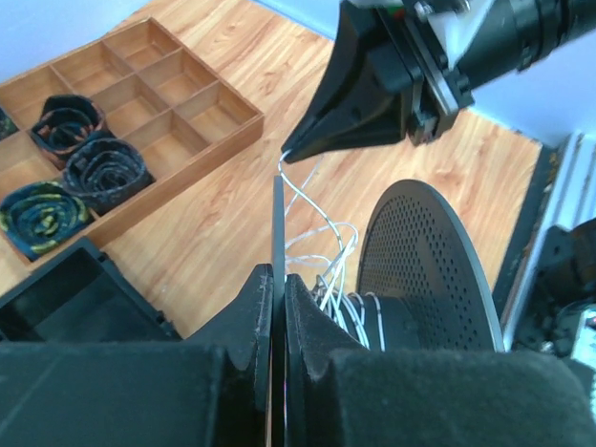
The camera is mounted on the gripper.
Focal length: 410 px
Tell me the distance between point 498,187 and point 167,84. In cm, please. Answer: About 52.7 cm.
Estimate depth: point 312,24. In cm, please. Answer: About 80.7 cm.
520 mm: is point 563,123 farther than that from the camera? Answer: Yes.
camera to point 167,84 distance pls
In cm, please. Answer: About 62.3 cm.
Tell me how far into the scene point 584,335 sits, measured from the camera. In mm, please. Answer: About 537 mm.
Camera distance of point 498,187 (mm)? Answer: About 635 mm.
